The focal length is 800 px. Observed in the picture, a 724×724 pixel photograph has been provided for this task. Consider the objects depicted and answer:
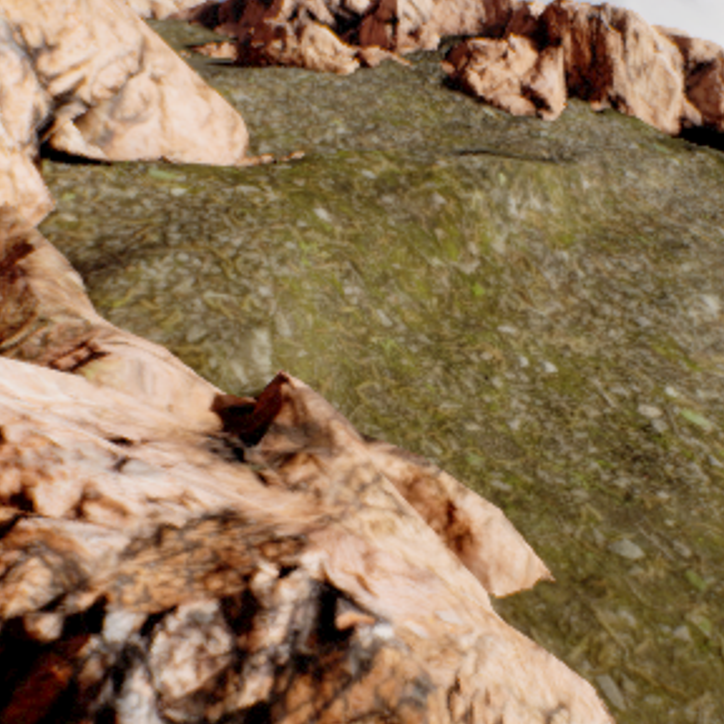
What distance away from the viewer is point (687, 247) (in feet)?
201

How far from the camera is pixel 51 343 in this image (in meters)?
28.4

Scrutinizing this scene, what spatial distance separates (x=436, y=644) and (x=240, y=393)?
1822 centimetres

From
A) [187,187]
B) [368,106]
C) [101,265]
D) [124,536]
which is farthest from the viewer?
[368,106]

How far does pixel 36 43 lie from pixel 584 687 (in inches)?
1424

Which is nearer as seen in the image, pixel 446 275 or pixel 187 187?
pixel 187 187

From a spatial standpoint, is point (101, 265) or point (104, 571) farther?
point (101, 265)

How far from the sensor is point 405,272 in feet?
143

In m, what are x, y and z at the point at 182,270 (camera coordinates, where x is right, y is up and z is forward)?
(-7.14, 3.79, 34.96)

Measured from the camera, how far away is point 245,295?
1372 inches

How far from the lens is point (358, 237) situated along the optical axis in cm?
4336

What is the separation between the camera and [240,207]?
41233 millimetres

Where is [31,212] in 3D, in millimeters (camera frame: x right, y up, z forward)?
(-13568, 6297, 36632)

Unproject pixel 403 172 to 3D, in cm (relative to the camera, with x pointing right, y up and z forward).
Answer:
(297, 1206, 5151)

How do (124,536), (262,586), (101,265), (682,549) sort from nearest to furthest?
1. (262,586)
2. (124,536)
3. (682,549)
4. (101,265)

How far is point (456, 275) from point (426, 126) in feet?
109

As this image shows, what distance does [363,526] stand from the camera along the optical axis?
22280mm

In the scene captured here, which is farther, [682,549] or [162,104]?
[162,104]

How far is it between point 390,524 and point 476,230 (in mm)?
29711

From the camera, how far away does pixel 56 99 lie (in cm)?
4004

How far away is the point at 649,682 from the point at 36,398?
1883cm

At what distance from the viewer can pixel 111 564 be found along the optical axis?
48.3 ft

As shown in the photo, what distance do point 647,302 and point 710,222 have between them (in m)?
22.2
